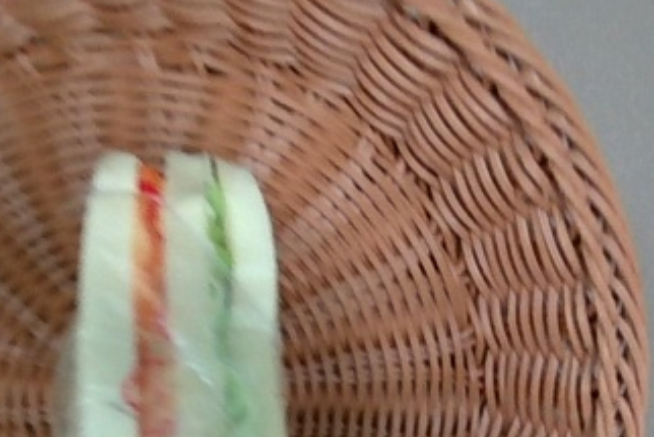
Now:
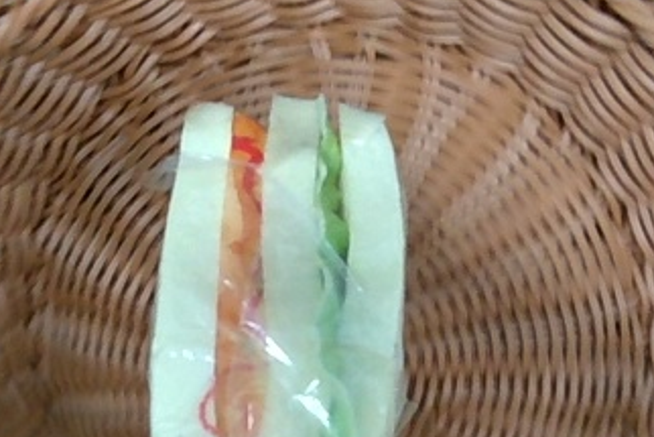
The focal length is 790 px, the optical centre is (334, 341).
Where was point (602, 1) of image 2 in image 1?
[432, 24]
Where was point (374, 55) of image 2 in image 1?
[204, 70]
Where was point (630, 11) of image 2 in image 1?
[460, 36]
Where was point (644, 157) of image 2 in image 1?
[476, 188]
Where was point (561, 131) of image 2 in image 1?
[396, 159]
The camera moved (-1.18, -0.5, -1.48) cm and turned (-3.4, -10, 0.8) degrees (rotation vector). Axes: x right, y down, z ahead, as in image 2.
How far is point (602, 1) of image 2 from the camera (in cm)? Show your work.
In image 1: (432, 24)
Lens distortion: small
With the camera's turn undone = (432, 24) rotated by (3.4, 10, -0.8) degrees = (576, -48)
Disparity in y = -48 - 1 = -49 px
Pixels from centre = -48 - 341 = -389 px
Depth = (focal length * move down - pixels from centre * move ahead) / disparity = (790 * (-0.5) - (-389) * (-1.48)) / (-49) = (-395 - 575.72) / (-49) = -970.72 / (-49) = 19.8 cm
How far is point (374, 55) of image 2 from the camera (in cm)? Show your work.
In image 1: (204, 70)
Lens distortion: small
With the camera's turn undone = (204, 70) rotated by (3.4, 10, -0.8) degrees = (338, 21)
Disparity in x = 338 - 374 = -36 px
Pixels from centre = 338 - 334 = 4 px
Depth = (focal length * move right - pixels from centre * move ahead) / disparity = (790 * (-1.18) - 4 * (-1.48)) / (-36) = (-932.2 - (-5.92)) / (-36) = -926.28 / (-36) = 25.7 cm
